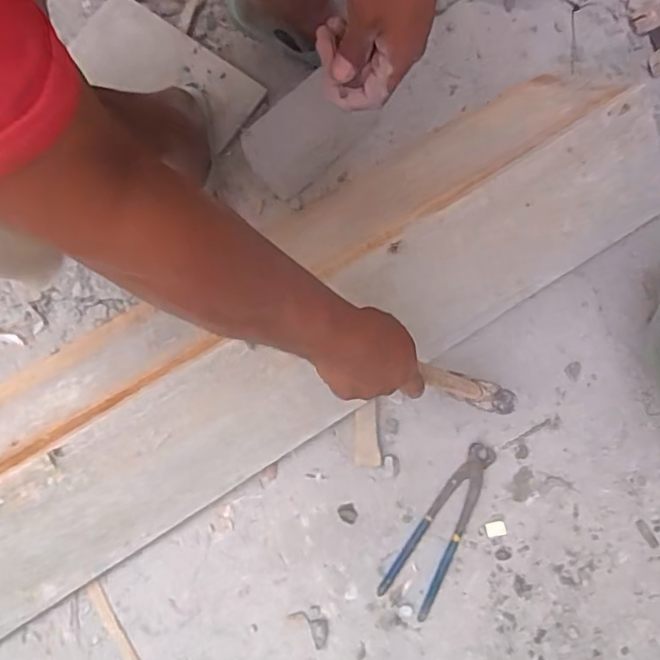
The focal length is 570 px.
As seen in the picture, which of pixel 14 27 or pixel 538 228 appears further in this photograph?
pixel 538 228

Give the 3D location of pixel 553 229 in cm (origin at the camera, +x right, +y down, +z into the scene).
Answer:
(28.7, -12.9, 68.8)

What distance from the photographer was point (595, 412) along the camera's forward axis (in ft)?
2.344

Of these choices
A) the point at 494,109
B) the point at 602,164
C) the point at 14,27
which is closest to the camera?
the point at 14,27

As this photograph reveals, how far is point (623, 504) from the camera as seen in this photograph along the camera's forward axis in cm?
69.6

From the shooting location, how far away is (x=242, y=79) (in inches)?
33.59

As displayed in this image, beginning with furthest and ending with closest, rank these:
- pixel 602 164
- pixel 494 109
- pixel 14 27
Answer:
pixel 494 109, pixel 602 164, pixel 14 27

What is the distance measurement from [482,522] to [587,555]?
0.439 feet

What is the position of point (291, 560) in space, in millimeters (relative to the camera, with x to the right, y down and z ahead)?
(-42, 286, 733)

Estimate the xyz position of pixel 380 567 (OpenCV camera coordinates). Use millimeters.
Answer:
(68, 292, 716)

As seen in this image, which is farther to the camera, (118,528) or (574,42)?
(574,42)

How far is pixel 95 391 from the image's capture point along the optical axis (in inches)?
27.06

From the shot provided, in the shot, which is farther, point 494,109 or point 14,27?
point 494,109

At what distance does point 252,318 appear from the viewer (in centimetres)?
38.4

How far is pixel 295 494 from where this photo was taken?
0.745m

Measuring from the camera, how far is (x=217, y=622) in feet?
2.385

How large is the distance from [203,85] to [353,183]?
27.7 cm

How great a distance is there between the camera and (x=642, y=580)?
678mm

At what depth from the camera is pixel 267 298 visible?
39.3 cm

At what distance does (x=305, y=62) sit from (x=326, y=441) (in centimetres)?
55.2

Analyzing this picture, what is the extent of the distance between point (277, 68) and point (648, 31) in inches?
22.16

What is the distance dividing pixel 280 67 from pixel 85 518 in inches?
26.24

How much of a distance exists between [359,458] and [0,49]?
0.599 metres
